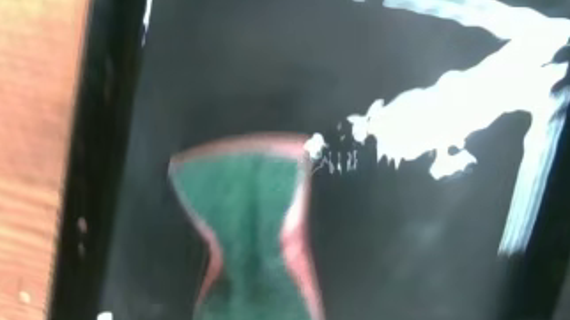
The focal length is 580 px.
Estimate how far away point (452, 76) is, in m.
0.228
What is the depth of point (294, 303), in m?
0.220
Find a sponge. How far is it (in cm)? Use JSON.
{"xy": [239, 177], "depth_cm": 21.0}
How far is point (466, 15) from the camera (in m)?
0.224
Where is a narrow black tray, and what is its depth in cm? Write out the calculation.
Position in the image: (266, 27)
Edge pixels: (65, 205), (560, 281)
Apparent size = sqrt((560 - 65)^2 + (281 - 205)^2) = 501 px
Real size: about 20.2 cm
Depth = focal length * real size / apparent size = 580 * 20.2 / 501 = 23.4 cm
